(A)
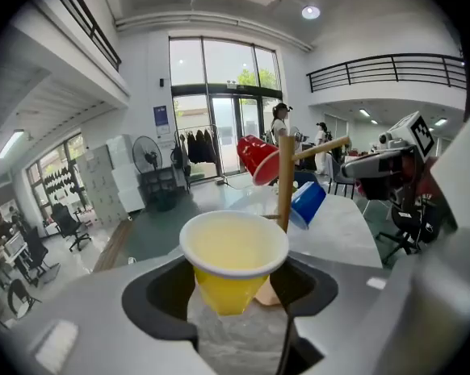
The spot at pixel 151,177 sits two hundred fifty-four centimetres from the camera.
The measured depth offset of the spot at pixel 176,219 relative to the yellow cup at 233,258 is one hundred eighty-one centimetres.
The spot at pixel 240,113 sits three hundred thirty-nine centimetres from the camera.
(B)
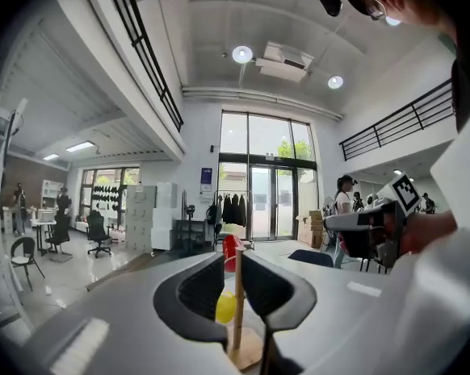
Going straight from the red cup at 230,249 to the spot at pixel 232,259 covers three centimetres.
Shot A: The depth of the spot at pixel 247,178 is three hundred fifty centimetres.
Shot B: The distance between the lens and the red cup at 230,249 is twenty-eight centimetres.
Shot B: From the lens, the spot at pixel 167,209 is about two hundred sixty-three centimetres away.
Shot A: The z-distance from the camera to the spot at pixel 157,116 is two hundred thirty-one centimetres.
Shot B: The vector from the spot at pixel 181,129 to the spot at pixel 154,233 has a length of three hundred twelve centimetres.
